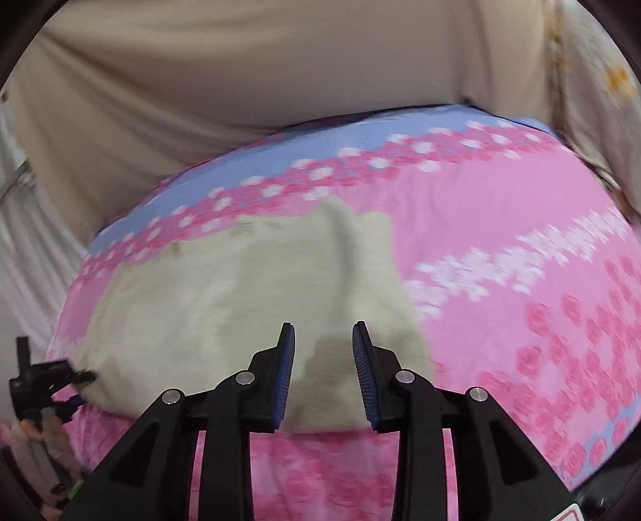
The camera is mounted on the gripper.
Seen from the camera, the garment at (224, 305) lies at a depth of 28 cm.
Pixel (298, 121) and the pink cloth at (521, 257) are 58 cm apart.
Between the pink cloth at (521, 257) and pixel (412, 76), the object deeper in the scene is pixel (412, 76).
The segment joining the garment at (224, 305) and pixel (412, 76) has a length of 57 cm.
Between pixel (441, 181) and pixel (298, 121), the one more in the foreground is pixel (441, 181).
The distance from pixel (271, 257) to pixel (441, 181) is 27 cm.
